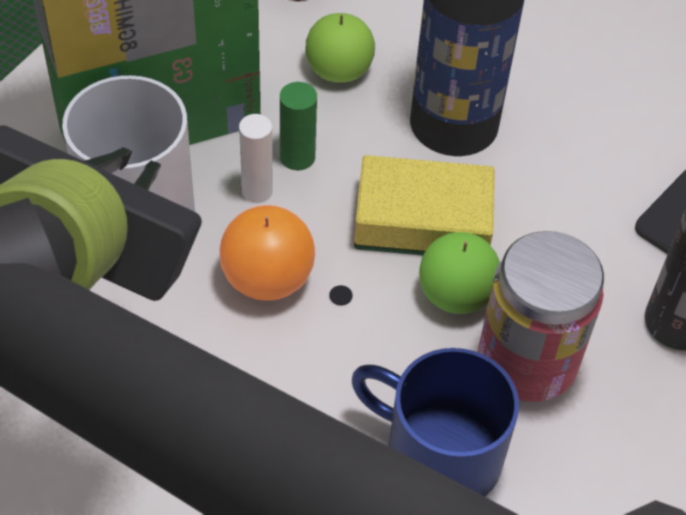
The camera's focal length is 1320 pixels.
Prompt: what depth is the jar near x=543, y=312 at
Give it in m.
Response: 0.873

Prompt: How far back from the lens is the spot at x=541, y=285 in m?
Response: 0.883

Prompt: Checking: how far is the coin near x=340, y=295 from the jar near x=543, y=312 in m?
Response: 0.193

